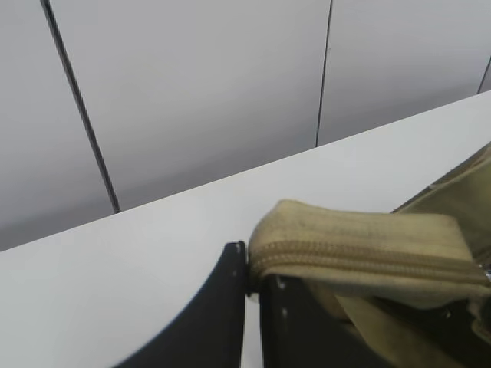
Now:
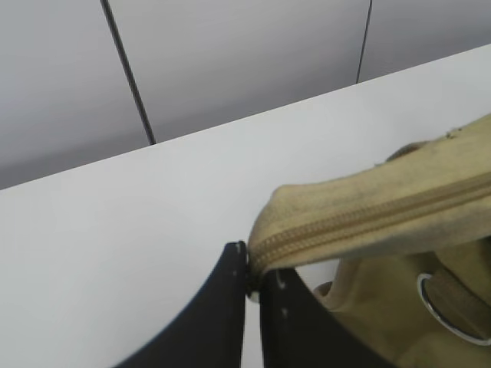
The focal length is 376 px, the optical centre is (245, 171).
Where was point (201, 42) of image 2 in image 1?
[166, 112]
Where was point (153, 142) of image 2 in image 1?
[118, 210]
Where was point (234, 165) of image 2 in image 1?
[198, 230]
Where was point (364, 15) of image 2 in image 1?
[318, 85]
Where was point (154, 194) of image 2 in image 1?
[115, 265]
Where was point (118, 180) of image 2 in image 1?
[78, 251]
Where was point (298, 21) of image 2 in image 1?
[257, 92]
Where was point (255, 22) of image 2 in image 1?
[218, 93]
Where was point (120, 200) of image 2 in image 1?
[79, 273]
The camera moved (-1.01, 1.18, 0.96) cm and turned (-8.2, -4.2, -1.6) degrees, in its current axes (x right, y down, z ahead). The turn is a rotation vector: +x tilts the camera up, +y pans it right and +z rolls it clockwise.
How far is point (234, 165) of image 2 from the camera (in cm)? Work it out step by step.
Match in image 1: (198, 230)
Lens distortion: small
Corrected for the turn = (198, 230) rotated by (8.2, 4.2, 1.6) degrees = (225, 175)
Shift in y = 175 − 165 = 10 px
Pixels from centre = 175 − 171 = 4 px
Depth = (focal length × move down − pixels from centre × move ahead) / shift = (376 × 1.18 − 4 × 0.96) / 10 = (443.68 − 3.84) / 10 = 439.84 / 10 = 44.0 cm
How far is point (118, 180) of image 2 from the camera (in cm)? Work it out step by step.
Match in image 1: (78, 251)
Lens distortion: small
Corrected for the turn = (78, 251) rotated by (8.2, 4.2, 1.6) degrees = (111, 190)
Shift in y = 190 − 180 = 10 px
Pixels from centre = 190 − 171 = 19 px
Depth = (focal length × move down − pixels from centre × move ahead) / shift = (376 × 1.18 − 19 × 0.96) / 10 = (443.68 − 18.24) / 10 = 425.44 / 10 = 42.5 cm
